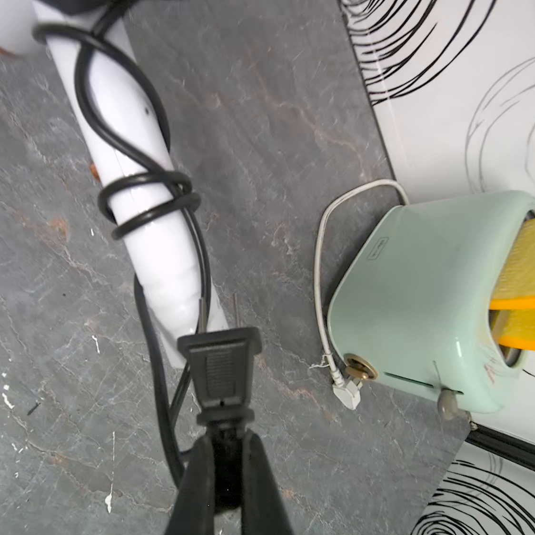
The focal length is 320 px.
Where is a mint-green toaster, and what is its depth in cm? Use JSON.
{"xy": [409, 309], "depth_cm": 31.9}
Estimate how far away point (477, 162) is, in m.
0.429
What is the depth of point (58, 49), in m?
0.131
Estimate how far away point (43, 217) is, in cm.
26.3
